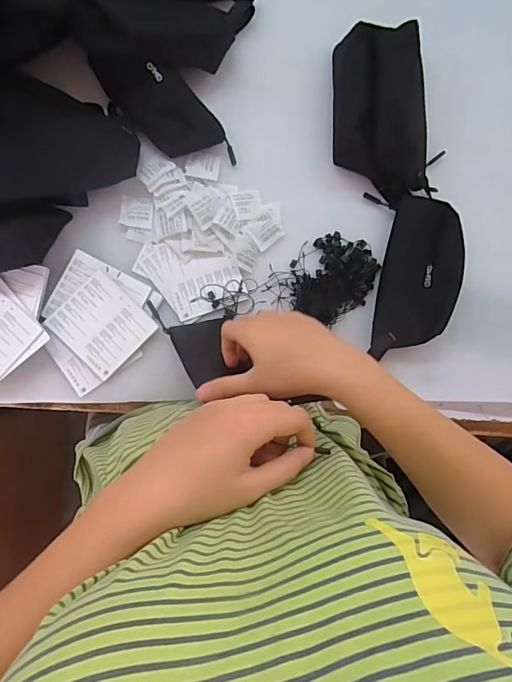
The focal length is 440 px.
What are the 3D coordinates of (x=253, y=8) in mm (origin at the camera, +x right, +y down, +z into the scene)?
(-3, -416, 552)

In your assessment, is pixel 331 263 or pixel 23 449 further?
pixel 23 449

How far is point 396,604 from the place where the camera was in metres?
0.187

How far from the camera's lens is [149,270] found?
1.780ft

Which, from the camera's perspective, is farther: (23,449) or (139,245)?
(23,449)

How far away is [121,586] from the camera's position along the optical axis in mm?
203

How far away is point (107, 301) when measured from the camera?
529mm

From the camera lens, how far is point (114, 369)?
0.526 meters

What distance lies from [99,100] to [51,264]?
0.673 feet

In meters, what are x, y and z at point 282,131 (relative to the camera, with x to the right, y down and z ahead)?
(0.034, -0.268, 0.567)

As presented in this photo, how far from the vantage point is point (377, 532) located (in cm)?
22.1

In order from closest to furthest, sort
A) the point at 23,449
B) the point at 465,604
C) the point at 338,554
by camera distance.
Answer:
the point at 465,604, the point at 338,554, the point at 23,449

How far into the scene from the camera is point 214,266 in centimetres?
55.0

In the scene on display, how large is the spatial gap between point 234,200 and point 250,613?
458 millimetres

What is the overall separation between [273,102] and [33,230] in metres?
0.333

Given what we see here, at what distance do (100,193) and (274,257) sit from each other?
0.739 feet

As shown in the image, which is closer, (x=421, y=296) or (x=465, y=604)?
(x=465, y=604)

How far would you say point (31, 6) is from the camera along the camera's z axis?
1.367ft

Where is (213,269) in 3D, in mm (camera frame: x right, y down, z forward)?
(-53, -89, 550)

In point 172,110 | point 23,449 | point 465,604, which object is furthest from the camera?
point 23,449

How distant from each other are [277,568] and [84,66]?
58.0cm

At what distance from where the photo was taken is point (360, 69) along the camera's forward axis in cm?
51.9

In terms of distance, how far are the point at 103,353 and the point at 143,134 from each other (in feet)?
0.891
